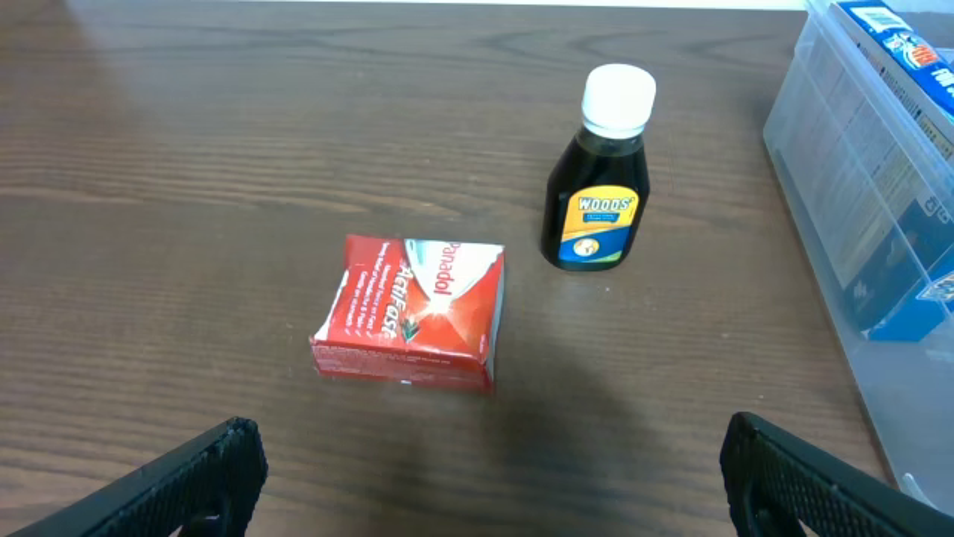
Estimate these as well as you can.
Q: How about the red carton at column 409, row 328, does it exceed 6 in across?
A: No.
